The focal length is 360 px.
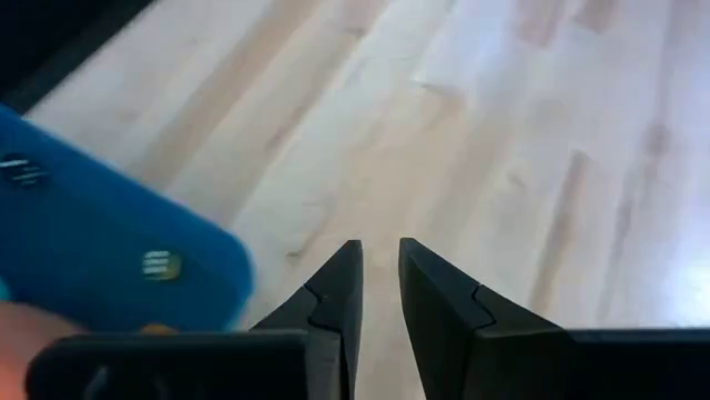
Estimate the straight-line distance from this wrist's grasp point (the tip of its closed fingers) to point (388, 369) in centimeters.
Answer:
10.9

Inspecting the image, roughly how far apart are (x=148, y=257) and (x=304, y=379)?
7.45 inches

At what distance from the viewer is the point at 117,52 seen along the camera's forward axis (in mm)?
239

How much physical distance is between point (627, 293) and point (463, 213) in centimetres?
11.5

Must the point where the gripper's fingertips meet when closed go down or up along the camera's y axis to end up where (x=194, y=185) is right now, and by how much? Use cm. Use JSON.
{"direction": "up", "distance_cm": 2.6}

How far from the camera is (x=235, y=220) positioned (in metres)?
0.21

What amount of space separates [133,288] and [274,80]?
0.505 feet

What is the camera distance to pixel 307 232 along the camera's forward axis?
21.2 centimetres

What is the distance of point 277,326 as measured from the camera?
0.06m

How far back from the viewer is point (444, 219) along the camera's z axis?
0.744 ft

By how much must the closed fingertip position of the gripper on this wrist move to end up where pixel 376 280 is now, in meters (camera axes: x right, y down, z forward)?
(0.003, 0.029, 0.098)

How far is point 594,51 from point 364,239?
0.861 feet

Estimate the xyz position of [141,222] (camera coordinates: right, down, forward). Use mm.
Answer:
(-117, 13, 198)

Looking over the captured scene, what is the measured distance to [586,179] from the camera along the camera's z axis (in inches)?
9.96

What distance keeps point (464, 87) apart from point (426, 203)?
0.10 m

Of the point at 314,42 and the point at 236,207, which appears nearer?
the point at 236,207

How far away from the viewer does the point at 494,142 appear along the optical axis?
254 millimetres

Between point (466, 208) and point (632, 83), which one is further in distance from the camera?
point (632, 83)

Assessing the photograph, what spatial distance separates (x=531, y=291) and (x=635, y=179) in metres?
0.13

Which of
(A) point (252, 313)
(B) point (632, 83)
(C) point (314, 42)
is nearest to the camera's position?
(A) point (252, 313)

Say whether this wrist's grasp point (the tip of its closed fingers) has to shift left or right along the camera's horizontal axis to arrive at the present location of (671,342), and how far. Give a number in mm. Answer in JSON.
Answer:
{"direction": "right", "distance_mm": 21}

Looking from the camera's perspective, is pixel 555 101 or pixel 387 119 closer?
pixel 387 119

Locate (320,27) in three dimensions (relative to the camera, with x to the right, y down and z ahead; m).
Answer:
(-0.025, -0.129, 0.271)

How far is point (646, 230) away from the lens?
0.801 ft

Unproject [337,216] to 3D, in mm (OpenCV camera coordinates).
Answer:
(-9, 11, 218)

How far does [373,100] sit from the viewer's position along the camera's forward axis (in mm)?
253

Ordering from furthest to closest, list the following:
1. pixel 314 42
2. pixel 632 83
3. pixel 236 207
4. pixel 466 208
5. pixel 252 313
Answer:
pixel 632 83 → pixel 314 42 → pixel 466 208 → pixel 236 207 → pixel 252 313
